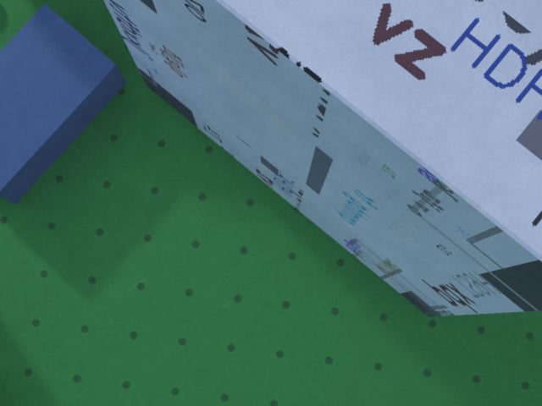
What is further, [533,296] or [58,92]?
[58,92]

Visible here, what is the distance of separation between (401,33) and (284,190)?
0.617ft

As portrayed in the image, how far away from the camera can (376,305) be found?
15.95 inches

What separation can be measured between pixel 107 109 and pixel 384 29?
23.6 centimetres

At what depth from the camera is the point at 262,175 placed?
0.395 meters

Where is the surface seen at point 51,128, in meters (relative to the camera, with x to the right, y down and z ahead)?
(-0.094, -0.032, 0.385)

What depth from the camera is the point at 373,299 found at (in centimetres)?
40.5

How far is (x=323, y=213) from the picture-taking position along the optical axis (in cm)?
36.5

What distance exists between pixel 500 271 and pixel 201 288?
196mm

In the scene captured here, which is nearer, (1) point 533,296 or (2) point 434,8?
(2) point 434,8

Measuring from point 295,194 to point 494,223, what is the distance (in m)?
0.178

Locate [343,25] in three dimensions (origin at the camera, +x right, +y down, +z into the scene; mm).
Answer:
(16, -40, 203)

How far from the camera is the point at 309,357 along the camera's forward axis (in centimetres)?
40.2

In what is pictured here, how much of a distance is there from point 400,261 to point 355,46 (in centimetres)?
14.2

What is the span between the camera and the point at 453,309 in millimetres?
338

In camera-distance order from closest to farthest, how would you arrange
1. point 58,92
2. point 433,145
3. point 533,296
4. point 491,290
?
point 433,145
point 533,296
point 491,290
point 58,92

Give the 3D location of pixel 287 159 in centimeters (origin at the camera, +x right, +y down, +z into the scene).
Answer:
(0.6, -1.5, 31.6)

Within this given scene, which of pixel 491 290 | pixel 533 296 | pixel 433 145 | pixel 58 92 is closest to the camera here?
pixel 433 145

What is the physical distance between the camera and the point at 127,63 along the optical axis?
42.0cm

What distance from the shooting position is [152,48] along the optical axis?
320 mm

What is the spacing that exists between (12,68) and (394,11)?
231mm

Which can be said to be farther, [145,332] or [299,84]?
[145,332]

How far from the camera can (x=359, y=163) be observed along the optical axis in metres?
0.242
